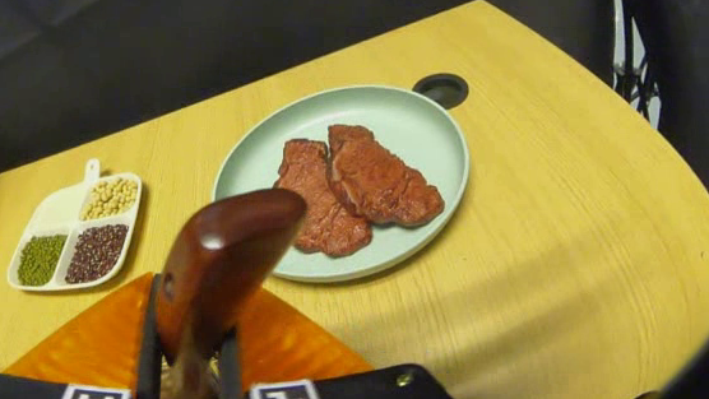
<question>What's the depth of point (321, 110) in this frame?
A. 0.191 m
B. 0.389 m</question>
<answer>B.</answer>
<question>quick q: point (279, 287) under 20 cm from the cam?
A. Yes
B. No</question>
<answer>B.</answer>
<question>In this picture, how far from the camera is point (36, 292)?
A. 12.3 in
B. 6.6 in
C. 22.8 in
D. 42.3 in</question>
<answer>A.</answer>
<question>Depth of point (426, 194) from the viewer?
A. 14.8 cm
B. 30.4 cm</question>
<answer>B.</answer>
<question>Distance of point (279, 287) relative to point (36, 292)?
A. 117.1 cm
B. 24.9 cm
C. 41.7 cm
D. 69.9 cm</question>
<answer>B.</answer>
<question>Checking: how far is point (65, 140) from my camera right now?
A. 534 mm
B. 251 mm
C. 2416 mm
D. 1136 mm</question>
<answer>A.</answer>
